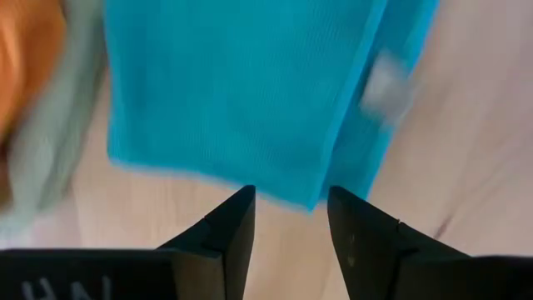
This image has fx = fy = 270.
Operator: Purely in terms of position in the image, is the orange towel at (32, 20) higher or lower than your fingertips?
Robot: Higher
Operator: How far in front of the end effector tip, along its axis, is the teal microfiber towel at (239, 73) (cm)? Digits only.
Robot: 4.2
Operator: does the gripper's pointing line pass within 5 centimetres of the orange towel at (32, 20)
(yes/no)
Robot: No
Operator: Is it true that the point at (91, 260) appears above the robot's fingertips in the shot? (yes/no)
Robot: No
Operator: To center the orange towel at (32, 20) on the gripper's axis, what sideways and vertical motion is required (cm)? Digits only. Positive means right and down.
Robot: [-10.8, -6.9]
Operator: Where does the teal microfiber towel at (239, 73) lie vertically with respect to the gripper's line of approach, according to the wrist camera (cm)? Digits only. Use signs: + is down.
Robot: -4.7
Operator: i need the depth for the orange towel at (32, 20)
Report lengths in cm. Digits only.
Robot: 11.0
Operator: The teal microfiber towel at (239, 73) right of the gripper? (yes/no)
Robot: No
